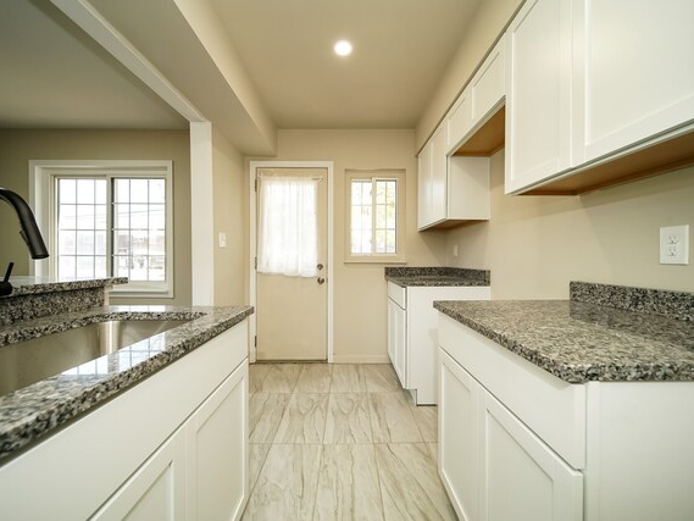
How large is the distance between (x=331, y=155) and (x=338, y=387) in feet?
7.49

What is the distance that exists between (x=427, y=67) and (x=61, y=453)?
2.63 metres

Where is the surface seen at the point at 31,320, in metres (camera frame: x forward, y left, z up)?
(1.01, 1.05, -0.20)

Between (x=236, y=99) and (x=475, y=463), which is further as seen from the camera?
(x=236, y=99)

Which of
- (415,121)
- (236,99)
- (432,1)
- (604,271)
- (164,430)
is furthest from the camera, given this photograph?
(415,121)

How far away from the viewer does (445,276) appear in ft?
9.84

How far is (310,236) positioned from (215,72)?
174 centimetres

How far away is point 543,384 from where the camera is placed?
700mm

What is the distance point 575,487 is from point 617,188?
1.08 m

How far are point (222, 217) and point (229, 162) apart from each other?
561 mm

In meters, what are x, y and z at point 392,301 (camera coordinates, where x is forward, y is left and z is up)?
(2.90, -0.43, -0.39)

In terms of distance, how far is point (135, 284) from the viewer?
10.9 feet

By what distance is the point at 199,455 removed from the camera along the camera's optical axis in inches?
35.2

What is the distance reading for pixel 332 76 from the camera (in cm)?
231

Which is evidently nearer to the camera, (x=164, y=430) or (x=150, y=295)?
(x=164, y=430)

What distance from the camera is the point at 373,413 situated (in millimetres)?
2182

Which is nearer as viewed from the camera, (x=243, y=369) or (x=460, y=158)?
(x=243, y=369)

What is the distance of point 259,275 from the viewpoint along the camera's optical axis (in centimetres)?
326

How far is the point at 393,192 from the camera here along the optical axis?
3.31 meters

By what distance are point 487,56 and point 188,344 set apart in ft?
6.03

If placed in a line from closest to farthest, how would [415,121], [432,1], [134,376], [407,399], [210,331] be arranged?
1. [134,376]
2. [210,331]
3. [432,1]
4. [407,399]
5. [415,121]

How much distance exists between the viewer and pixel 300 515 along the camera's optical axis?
134 cm

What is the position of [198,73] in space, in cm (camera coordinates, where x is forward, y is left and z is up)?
(174, 85, 106)
